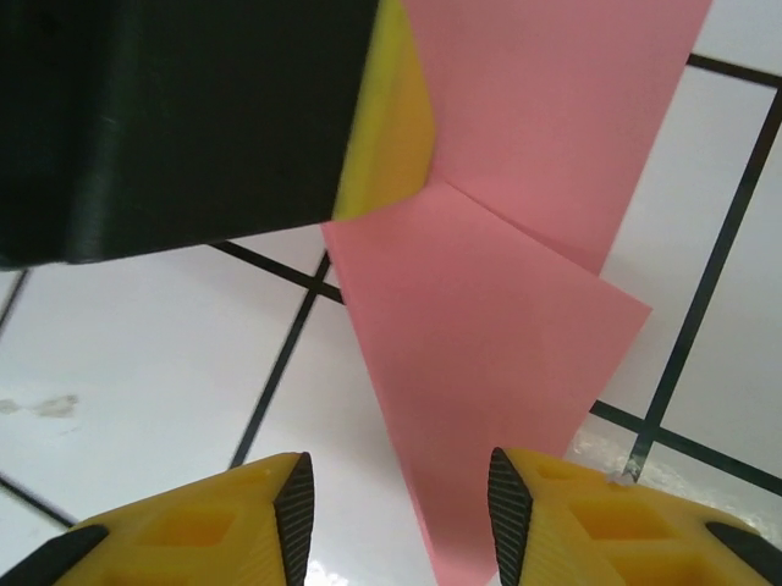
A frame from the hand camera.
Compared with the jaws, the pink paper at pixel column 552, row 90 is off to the right.
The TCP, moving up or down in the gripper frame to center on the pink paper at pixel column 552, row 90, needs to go 0.064 metres up.
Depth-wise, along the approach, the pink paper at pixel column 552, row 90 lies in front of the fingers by 0.085 metres.
